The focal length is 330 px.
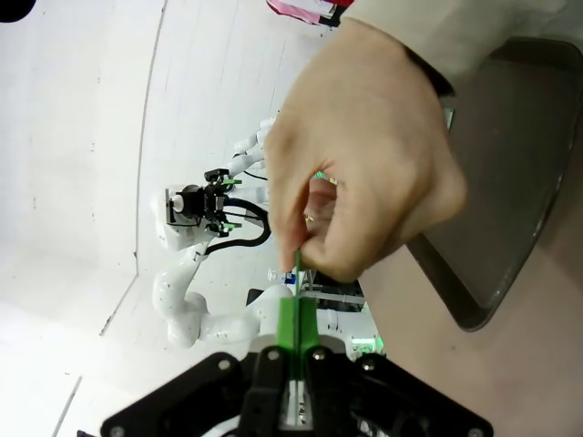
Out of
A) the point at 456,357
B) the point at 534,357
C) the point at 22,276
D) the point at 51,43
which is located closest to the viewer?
the point at 534,357

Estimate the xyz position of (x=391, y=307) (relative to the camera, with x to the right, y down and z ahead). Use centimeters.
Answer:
(23.5, 18.9, 72.8)

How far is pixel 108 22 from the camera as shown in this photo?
252.3 cm

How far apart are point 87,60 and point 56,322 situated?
287.6 centimetres

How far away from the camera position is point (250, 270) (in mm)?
3966

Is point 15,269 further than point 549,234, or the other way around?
point 15,269

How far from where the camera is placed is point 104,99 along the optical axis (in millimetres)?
2885

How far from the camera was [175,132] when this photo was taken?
3112mm

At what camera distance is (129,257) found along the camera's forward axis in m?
3.770

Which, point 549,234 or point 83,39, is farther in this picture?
point 83,39

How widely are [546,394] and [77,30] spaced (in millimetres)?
4149

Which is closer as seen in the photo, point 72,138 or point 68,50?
point 68,50

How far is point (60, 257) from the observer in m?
3.719

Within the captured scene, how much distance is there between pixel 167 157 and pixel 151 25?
142.2cm

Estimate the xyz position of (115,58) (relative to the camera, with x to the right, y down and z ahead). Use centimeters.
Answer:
(-181.8, -173.8, 270.3)

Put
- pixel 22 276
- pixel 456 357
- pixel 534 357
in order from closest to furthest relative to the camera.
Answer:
pixel 534 357 < pixel 456 357 < pixel 22 276

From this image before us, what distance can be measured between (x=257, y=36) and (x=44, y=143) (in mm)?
2776

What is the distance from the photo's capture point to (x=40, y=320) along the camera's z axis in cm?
277.1

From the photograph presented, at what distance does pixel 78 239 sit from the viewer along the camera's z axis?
11.875 feet

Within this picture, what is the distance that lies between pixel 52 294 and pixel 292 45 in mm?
3884

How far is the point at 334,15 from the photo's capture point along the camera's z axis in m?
1.968

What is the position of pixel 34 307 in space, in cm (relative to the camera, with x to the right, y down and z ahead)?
(-300.5, 93.6, 287.7)

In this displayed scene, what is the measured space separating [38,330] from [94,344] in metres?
0.714
